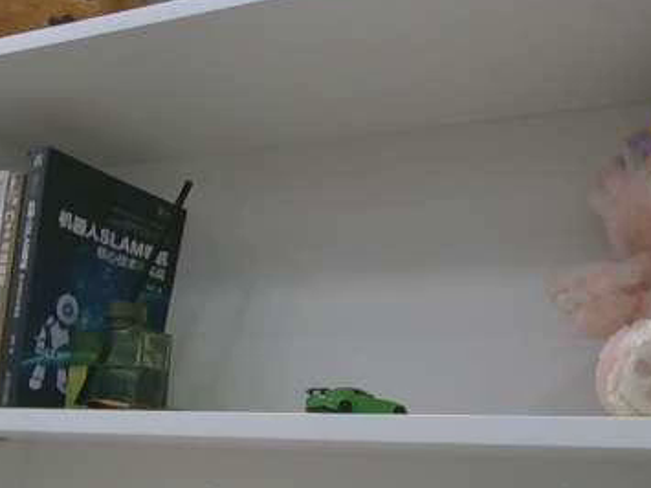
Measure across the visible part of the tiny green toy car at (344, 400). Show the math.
Physical size ≈ 6.8 cm
Opposite edges: (306, 399), (396, 402)
Size in the image = √((396 - 306)² + (402 - 399)²) = 90 px
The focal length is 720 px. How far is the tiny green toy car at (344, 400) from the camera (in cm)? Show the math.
Distance = focal length × physical size / size in the image = 720 × 6.8 / 90 = 54.4 cm
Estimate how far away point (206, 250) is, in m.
0.818
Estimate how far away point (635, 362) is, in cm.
43.0
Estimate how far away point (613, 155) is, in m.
0.675
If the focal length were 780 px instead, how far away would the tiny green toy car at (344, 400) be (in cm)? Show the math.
Distance = focal length × physical size / size in the image = 780 × 6.8 / 90 = 58.9 cm
